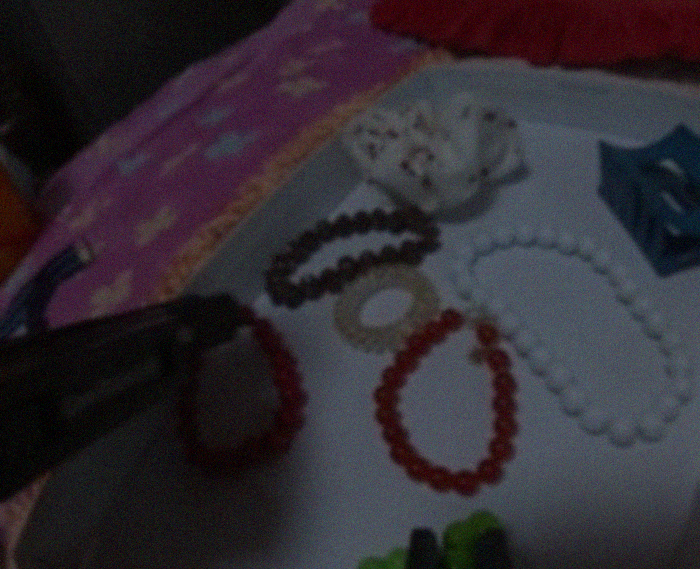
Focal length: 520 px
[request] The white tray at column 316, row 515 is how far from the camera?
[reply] I'd estimate 15.6 cm.
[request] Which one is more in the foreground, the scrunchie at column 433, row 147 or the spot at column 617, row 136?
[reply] The scrunchie at column 433, row 147 is closer to the camera.
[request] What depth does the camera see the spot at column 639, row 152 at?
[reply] It's 20.1 cm away.
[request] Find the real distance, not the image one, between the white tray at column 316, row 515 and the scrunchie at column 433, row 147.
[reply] roughly 15.4 cm
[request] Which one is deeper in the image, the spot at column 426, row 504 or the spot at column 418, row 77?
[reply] The spot at column 418, row 77 is further away.
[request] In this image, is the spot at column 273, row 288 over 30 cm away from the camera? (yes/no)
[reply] no
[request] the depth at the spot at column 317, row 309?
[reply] That's 22.0 cm.
